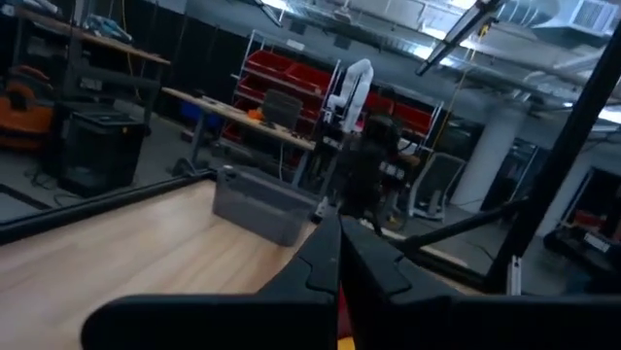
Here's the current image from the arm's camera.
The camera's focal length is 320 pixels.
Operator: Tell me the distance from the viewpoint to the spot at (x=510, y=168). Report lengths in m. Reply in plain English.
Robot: About 3.95 metres from the camera.
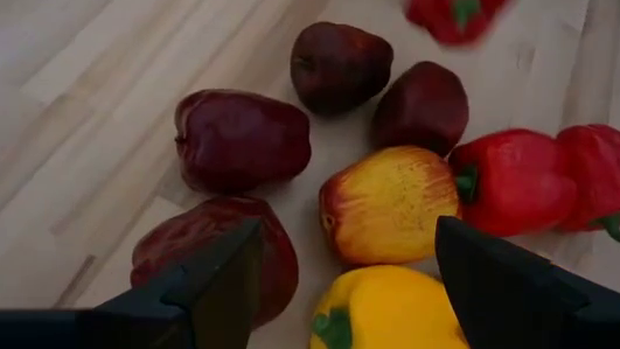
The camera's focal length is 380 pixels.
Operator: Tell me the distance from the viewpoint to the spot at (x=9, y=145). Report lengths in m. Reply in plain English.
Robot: About 0.25 metres from the camera.
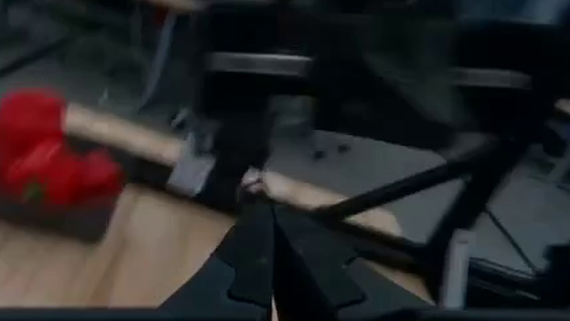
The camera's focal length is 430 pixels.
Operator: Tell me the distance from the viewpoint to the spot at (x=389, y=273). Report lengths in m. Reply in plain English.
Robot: About 0.71 metres from the camera.
